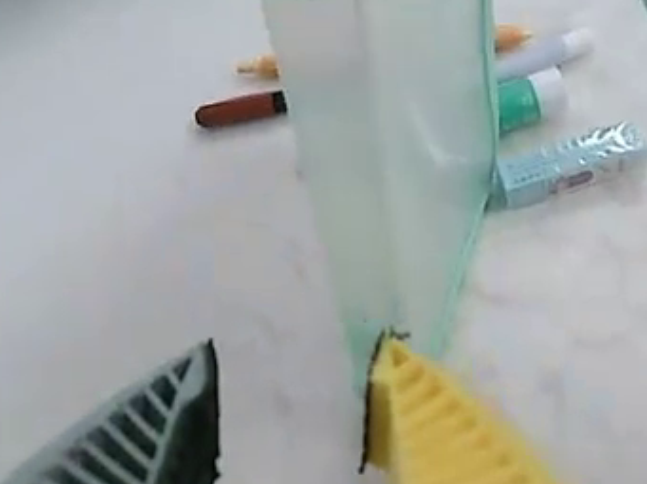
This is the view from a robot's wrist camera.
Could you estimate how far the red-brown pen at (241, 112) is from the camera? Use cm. 45.0cm
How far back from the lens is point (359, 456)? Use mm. 338mm
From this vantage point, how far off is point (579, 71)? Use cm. 41.4cm
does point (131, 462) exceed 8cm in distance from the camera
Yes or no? yes
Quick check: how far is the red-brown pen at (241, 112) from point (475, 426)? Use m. 0.354m
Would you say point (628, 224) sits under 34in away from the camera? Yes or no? yes
